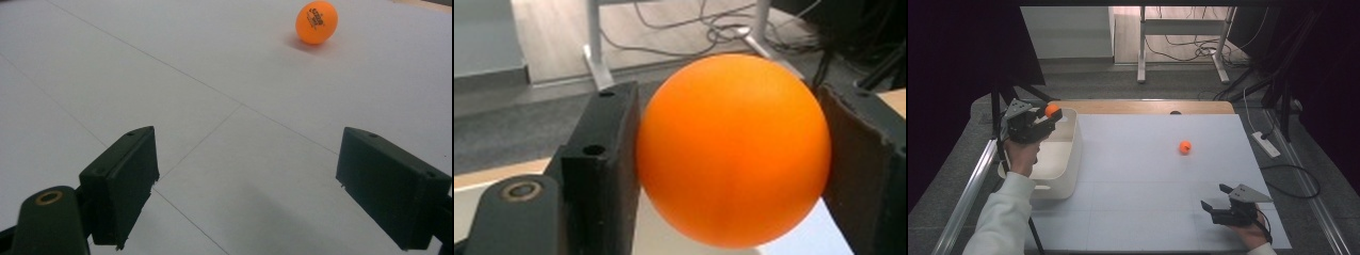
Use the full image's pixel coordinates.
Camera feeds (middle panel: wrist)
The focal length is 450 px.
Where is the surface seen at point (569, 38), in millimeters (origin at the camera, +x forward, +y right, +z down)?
(2133, -509, -409)

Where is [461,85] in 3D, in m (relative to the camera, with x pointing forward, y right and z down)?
(1.694, -0.799, -0.149)

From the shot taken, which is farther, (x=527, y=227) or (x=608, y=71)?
(x=608, y=71)

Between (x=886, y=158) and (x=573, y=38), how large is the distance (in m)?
2.16

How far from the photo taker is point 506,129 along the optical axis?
1556mm

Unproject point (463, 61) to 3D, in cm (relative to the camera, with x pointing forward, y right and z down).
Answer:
(166.5, -77.5, -23.6)

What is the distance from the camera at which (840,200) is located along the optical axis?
9.8 centimetres

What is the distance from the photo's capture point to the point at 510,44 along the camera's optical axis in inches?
66.94

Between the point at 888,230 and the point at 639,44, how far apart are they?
2.10 meters

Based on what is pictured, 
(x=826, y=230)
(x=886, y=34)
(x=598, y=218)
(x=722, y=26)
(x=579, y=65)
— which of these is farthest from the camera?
(x=722, y=26)

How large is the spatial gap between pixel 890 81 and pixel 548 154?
1.34 meters

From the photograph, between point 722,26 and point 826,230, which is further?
point 722,26

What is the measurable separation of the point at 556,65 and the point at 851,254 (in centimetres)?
173.4

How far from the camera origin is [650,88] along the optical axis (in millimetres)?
1845

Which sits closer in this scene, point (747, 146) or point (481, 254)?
point (481, 254)

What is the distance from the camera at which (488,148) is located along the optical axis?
1478 mm

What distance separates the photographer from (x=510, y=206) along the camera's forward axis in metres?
0.07

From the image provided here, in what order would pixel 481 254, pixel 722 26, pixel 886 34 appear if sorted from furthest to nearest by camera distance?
pixel 722 26 → pixel 886 34 → pixel 481 254

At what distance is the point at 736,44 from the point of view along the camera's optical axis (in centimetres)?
219.0

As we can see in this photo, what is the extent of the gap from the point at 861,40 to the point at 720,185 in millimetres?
1989

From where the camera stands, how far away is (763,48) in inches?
82.69

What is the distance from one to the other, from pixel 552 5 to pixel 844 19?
4.855 ft

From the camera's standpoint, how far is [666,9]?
2482mm
